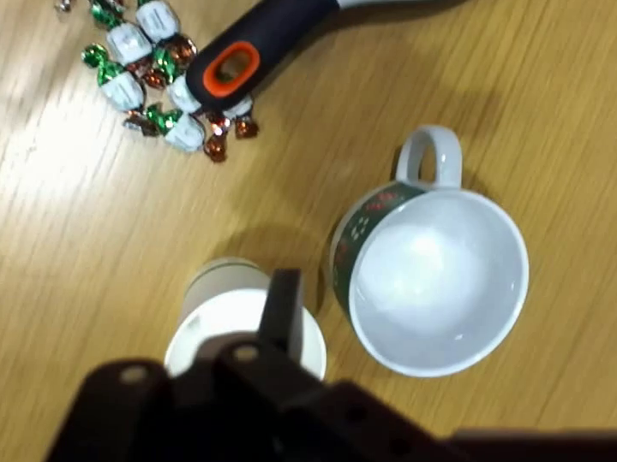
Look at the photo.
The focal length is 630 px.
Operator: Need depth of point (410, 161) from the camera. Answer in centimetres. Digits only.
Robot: 43
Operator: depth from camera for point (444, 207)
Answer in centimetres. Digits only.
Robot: 41
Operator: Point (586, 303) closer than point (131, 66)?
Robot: no
